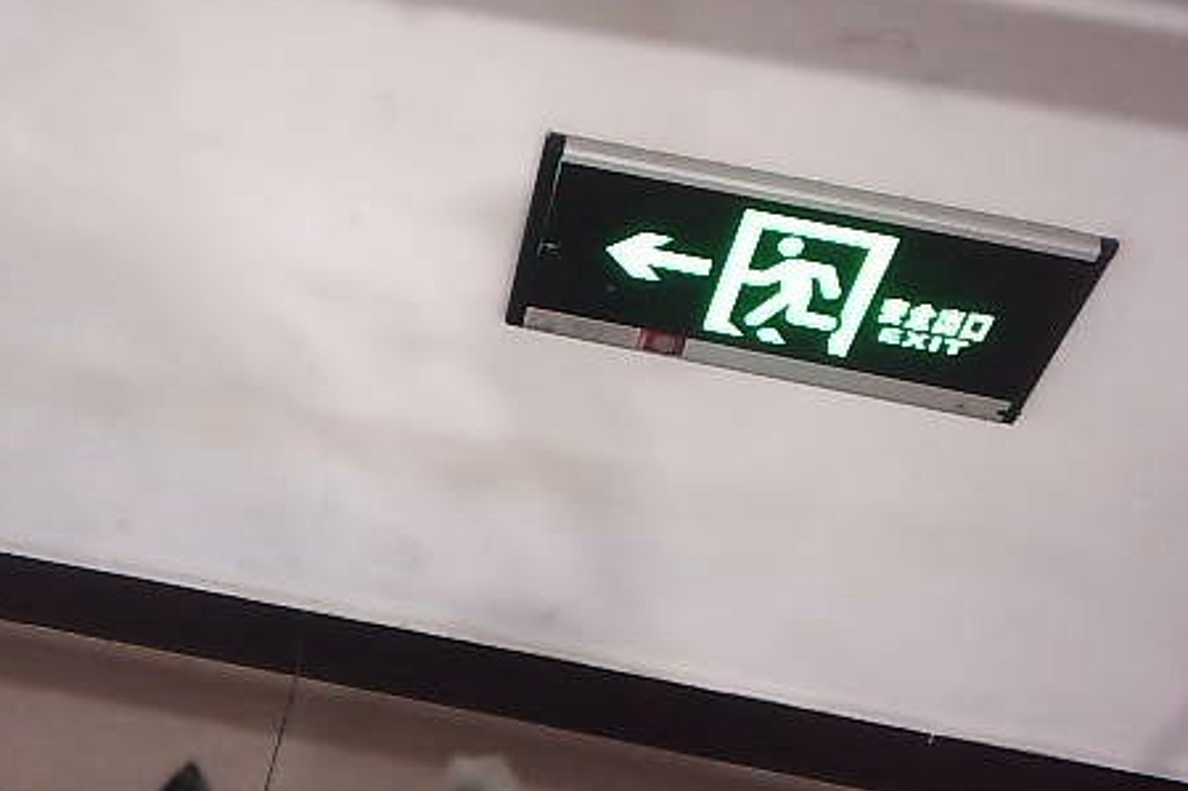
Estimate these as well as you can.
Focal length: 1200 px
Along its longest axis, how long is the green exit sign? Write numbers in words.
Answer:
fourteen inches
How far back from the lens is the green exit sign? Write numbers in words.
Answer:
thirty-three inches
